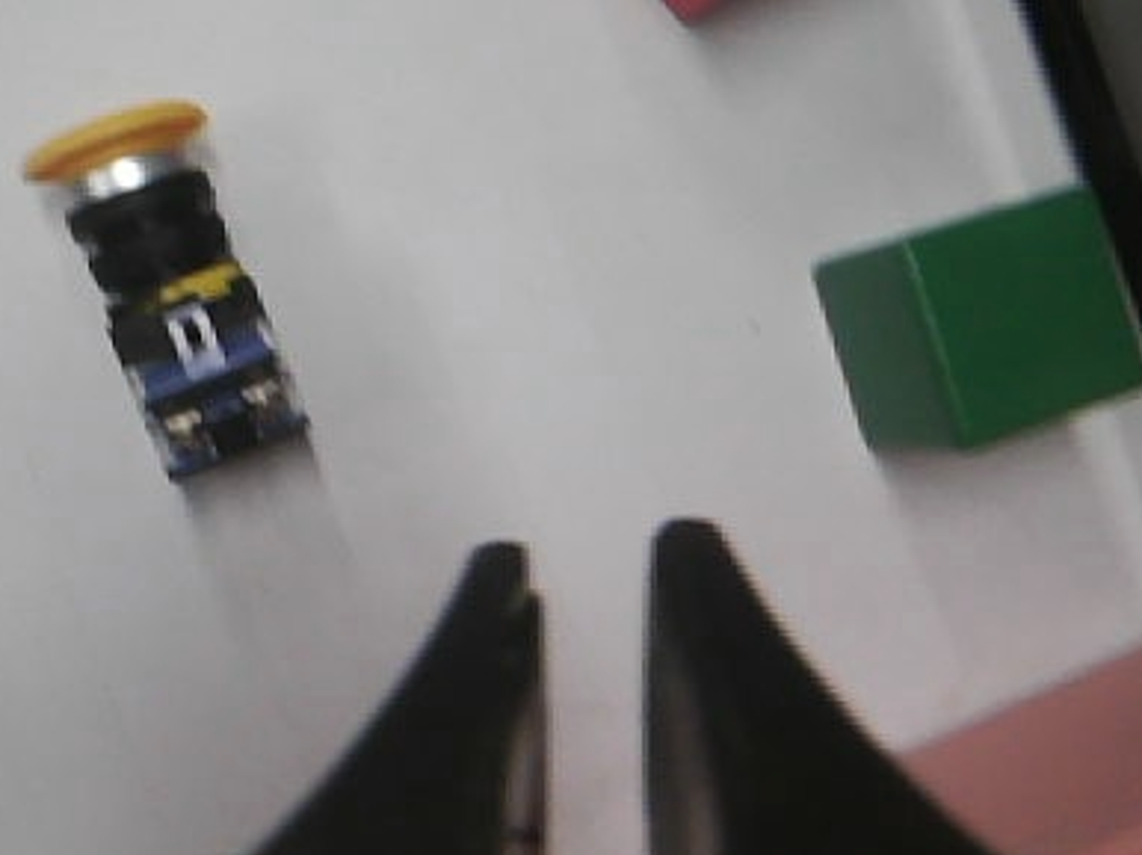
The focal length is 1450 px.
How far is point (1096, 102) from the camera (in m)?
0.384
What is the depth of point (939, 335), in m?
0.312
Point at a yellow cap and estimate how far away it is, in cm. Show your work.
Position in the image: (158, 125)
Endpoints: (25, 167), (203, 112)
Size in the image = √((203 − 25)² + (167 − 112)²) = 186 px
Real size ≈ 3.6 cm
Depth = focal length × real size / size in the image = 1450 × 3.6 / 186 = 28.1 cm
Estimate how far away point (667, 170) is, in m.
0.353
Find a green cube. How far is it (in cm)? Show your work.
Position in the image: (980, 326)
Endpoints: (845, 371), (1120, 286)
Size in the image = √((1120 − 845)² + (371 − 286)²) = 288 px
Real size ≈ 6.5 cm
Depth = focal length × real size / size in the image = 1450 × 6.5 / 288 = 32.7 cm
